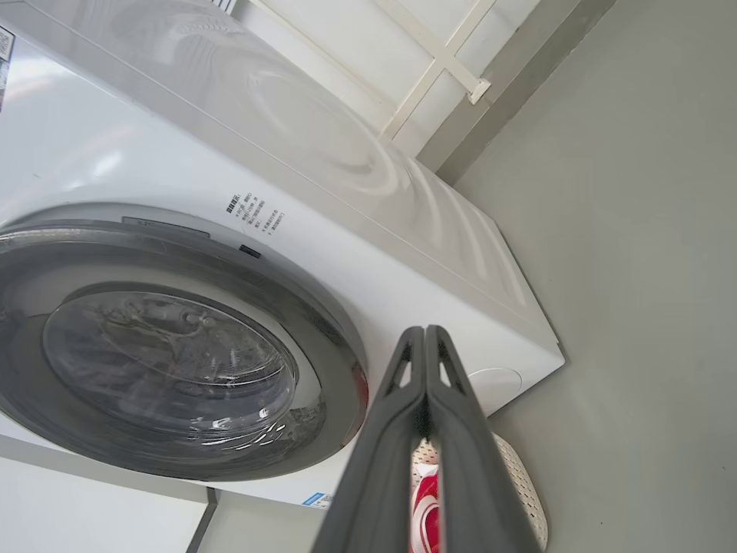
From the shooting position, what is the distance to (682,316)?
0.404m

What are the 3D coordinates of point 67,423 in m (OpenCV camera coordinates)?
(-0.402, 0.198, 0.537)

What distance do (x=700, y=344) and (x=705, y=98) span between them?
39.6 cm

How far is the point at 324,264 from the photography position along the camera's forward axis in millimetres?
405

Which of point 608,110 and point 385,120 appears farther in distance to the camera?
point 385,120

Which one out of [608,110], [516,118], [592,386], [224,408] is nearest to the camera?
[592,386]

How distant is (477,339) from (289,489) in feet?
1.606

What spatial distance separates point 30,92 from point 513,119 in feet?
3.302

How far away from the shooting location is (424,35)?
1.023 m

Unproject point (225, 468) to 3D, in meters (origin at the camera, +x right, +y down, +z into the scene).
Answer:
(-0.213, 0.290, 0.588)

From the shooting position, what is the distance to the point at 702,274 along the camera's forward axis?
405 millimetres

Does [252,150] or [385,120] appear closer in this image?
[252,150]

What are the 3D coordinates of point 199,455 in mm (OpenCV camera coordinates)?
(-249, 267, 587)

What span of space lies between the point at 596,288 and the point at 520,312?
13.2 centimetres

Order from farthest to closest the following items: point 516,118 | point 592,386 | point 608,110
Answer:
point 516,118, point 608,110, point 592,386

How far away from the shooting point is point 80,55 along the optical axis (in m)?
0.318

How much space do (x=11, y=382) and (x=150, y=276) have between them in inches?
10.53

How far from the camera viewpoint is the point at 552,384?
0.523 metres

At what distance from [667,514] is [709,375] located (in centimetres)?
14.9

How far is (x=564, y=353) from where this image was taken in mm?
527

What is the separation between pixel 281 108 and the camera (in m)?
0.485

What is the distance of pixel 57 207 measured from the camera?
36.6cm

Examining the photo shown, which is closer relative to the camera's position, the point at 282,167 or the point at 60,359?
the point at 282,167
